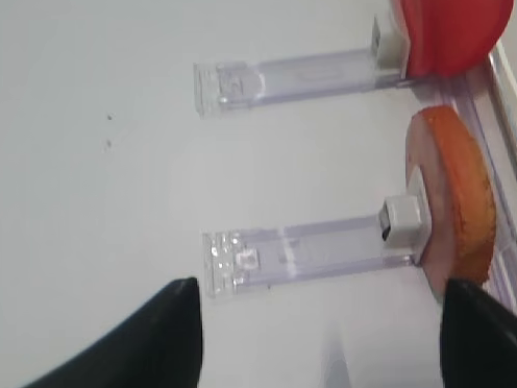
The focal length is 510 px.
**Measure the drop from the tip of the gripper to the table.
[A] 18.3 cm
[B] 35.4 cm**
[A]

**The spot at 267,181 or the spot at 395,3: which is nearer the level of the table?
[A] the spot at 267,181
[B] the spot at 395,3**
[A]

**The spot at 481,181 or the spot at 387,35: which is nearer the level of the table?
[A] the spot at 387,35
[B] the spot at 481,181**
[A]

